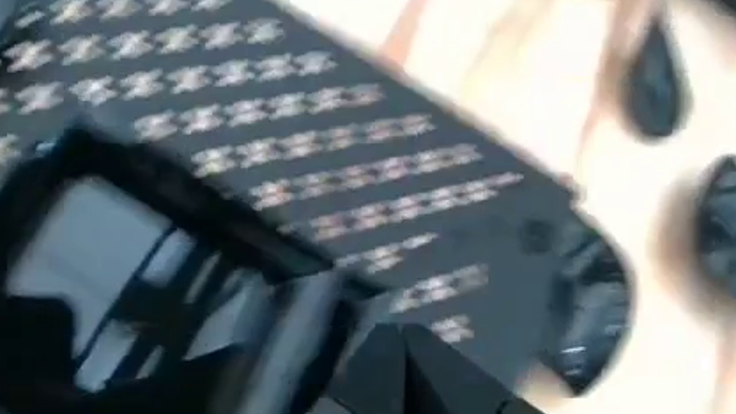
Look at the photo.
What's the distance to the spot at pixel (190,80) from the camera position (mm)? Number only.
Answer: 144
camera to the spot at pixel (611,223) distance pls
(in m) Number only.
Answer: 0.359
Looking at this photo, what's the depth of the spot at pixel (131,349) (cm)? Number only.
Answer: 11.9
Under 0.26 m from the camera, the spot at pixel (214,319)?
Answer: yes
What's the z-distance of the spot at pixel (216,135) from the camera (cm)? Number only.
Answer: 14.2
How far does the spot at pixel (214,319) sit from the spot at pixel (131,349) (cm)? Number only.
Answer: 1.9
